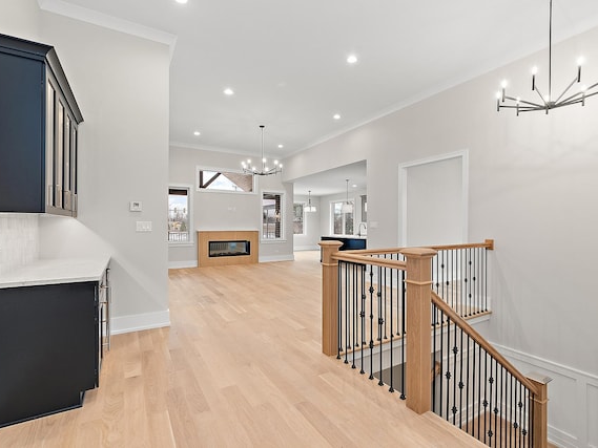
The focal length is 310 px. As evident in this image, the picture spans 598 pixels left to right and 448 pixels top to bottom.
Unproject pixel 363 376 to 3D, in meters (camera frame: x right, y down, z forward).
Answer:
(0.51, 1.22, 2.52)

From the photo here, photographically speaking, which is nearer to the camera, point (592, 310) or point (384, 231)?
point (592, 310)

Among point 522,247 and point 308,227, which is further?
point 308,227

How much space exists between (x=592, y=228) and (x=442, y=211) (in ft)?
8.55

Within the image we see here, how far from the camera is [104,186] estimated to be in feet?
11.1

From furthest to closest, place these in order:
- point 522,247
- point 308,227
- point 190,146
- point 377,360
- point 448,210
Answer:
1. point 308,227
2. point 190,146
3. point 448,210
4. point 522,247
5. point 377,360

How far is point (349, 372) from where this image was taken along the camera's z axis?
2.56 meters

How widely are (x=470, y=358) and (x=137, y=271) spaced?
15.4 feet

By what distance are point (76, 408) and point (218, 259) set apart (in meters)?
6.95

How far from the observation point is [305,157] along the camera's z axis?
892cm

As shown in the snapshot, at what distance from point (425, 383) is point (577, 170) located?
10.4 ft

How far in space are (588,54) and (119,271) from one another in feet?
18.6

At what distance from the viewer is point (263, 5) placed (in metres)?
3.21

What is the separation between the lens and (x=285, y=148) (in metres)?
9.20

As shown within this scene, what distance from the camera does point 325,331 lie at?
2903 millimetres

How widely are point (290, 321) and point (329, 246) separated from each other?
142 centimetres

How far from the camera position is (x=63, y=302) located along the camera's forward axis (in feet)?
6.66

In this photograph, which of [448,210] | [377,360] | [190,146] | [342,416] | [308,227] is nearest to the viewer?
[342,416]

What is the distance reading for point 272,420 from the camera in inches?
76.8

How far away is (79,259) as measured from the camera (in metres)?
3.09

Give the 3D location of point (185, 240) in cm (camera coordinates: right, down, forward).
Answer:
(-312, 46, 870)

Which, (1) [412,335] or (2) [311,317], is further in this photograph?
(2) [311,317]

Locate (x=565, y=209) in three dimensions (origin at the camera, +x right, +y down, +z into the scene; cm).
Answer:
(308, -17, 359)
